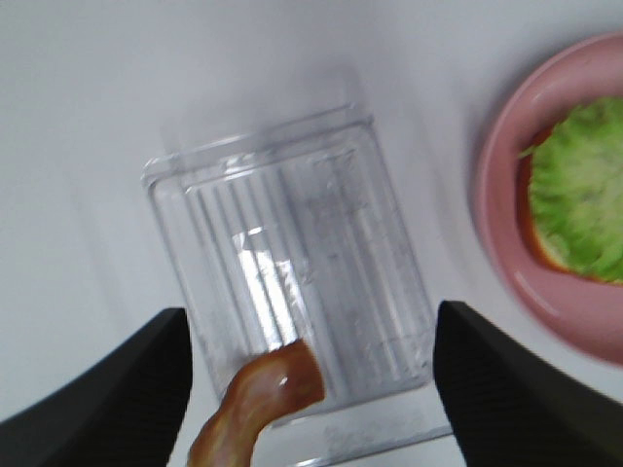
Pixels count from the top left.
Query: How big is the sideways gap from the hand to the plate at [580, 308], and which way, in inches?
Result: right 6.9 inches
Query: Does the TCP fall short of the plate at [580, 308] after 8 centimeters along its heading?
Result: yes
